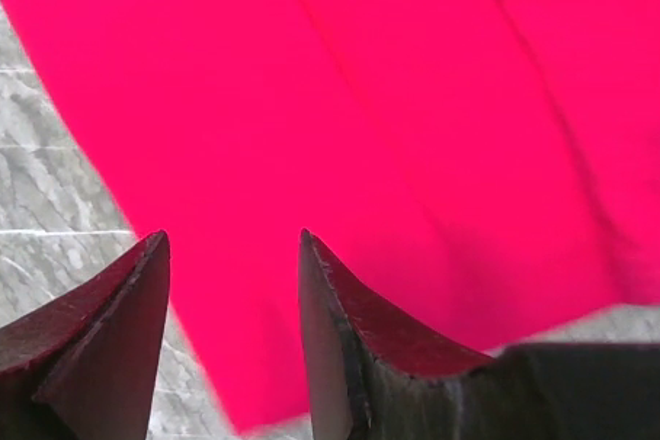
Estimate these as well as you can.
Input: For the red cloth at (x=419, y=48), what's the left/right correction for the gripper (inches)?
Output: right: 2.7 inches
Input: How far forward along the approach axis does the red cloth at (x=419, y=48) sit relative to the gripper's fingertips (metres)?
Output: roughly 0.097 metres
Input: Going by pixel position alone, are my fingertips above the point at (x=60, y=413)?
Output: yes
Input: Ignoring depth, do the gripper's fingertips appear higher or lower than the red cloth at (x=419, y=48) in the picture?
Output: lower
